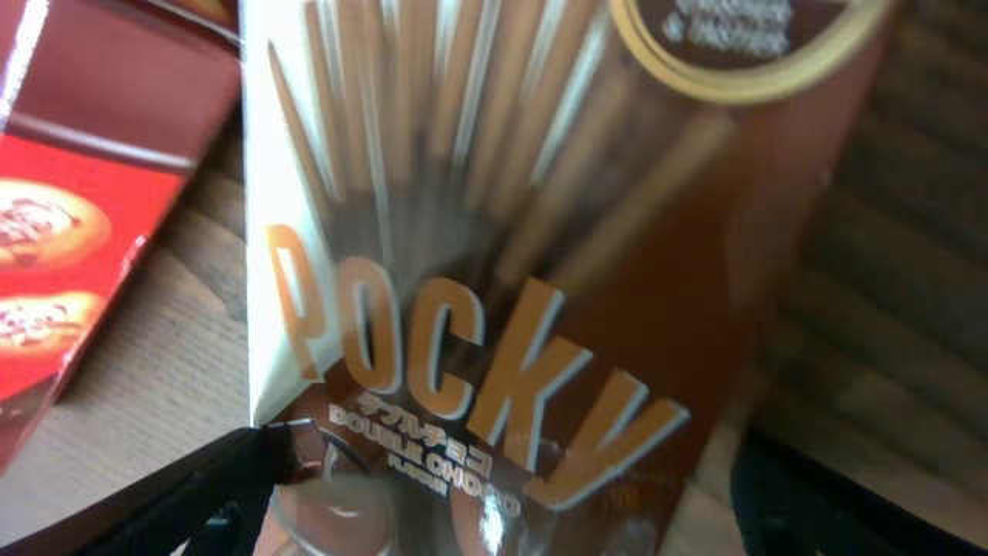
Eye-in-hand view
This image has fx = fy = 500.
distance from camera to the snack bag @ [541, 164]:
0.06 m
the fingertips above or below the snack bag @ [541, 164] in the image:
below
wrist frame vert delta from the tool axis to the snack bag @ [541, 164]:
up 0.06 m
